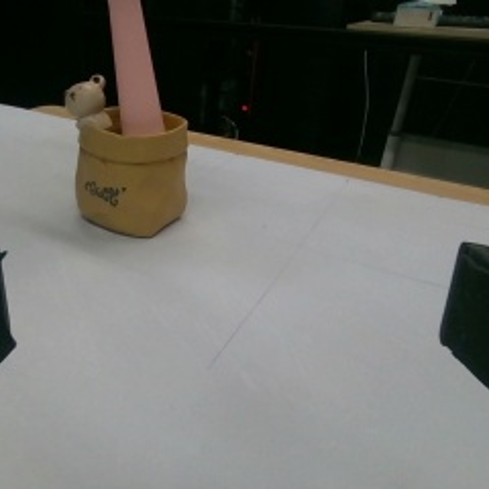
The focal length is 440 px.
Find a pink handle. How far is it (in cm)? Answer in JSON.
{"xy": [135, 72], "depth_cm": 29.4}
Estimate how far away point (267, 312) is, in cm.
25.3
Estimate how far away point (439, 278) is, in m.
0.28
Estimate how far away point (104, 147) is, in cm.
29.3
